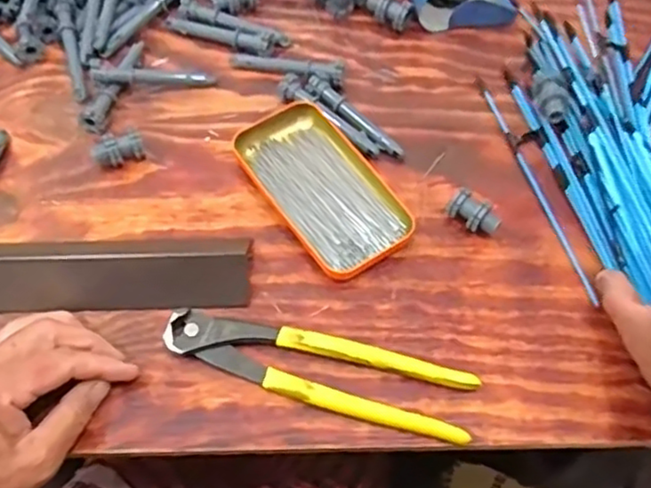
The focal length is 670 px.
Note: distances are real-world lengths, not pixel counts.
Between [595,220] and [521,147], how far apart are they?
85 mm

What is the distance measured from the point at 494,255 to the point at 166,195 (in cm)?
24.8

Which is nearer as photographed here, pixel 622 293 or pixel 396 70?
pixel 622 293

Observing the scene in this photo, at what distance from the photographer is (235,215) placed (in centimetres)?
50.1

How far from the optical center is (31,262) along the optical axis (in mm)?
454

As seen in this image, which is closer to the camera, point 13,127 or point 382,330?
point 382,330

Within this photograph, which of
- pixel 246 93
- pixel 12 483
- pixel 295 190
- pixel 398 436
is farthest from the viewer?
pixel 246 93

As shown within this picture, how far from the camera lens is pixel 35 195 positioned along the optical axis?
508 mm

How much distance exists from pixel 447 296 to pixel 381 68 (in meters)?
0.22

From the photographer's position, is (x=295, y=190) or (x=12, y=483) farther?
(x=295, y=190)

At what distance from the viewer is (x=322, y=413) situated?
424 millimetres

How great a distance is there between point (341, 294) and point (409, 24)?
0.27 metres

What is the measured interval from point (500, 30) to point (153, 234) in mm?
348

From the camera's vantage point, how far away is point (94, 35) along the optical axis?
57.7 cm

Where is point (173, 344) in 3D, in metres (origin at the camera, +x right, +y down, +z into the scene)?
(-0.098, 0.066, 0.431)

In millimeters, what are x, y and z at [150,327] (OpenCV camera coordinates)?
(-119, 58, 454)

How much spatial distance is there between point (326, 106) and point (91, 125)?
184 mm

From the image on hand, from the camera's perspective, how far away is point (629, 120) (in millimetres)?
521

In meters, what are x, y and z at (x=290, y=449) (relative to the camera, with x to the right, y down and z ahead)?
(-0.022, 0.131, 0.413)

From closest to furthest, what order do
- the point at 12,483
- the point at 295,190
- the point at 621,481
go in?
1. the point at 12,483
2. the point at 295,190
3. the point at 621,481

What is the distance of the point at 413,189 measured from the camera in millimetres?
513

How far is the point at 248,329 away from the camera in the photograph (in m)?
0.45

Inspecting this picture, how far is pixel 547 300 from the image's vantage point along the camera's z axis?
0.47 metres
